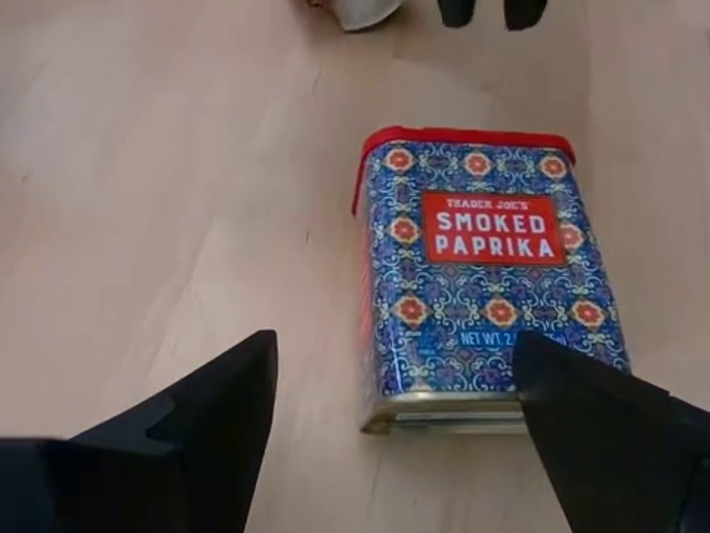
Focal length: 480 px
For this image, determine the depth of the surface at (549, 202). 139 mm
For this image, determine the depth of the surface at (176, 154). 188 mm
For this image, determine the depth of the surface at (398, 286). 121 mm
For this image, determine the depth of the paprika tin at (484, 282). 125 mm
For this image, determine the depth of the surface at (611, 271). 189 mm
For this image, determine the depth of the surface at (250, 274). 170 mm
